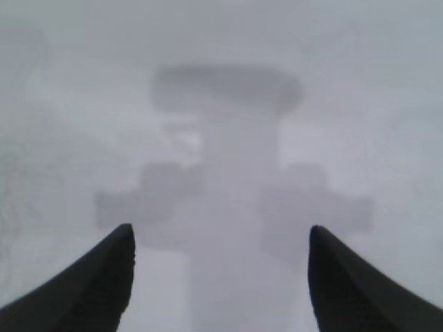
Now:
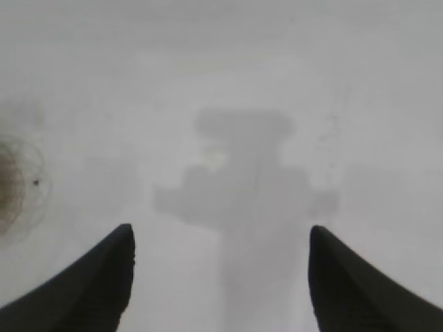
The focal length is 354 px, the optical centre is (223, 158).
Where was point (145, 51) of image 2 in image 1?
[188, 86]
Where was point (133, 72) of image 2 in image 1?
[167, 117]
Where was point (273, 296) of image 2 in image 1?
out of view
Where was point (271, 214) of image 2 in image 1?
out of view
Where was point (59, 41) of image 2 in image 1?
[56, 52]
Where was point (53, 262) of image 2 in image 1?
out of view
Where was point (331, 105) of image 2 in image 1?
out of view
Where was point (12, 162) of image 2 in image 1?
out of view
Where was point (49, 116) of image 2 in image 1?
[29, 166]
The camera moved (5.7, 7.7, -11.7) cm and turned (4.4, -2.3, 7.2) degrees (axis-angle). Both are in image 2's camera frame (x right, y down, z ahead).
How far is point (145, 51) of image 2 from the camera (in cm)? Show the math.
Same point in image 1: (188, 86)
Lens distortion: small
With the camera's turn undone = (188, 86) rotated by (-4.4, 2.3, -7.2) degrees = (196, 118)
Parallax in y = 118 − 51 = 67 px
Pixels from centre = 118 − 158 = -40 px
Depth = (focal length × move down − pixels from centre × move ahead) / parallax = (354 × 7.7 − (-40) × (-11.7)) / 67 = (2725.8 − 468) / 67 = 2257.8 / 67 = 33.7 cm
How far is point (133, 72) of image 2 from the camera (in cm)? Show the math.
Same point in image 1: (167, 117)
Lens distortion: small
With the camera's turn undone = (167, 117) rotated by (-4.4, 2.3, -7.2) degrees = (179, 151)
Parallax in y = 151 − 72 = 79 px
Pixels from centre = 151 − 158 = -7 px
Depth = (focal length × move down − pixels from centre × move ahead) / parallax = (354 × 7.7 − (-7) × (-11.7)) / 79 = (2725.8 − 81.9) / 79 = 2643.9 / 79 = 33.5 cm
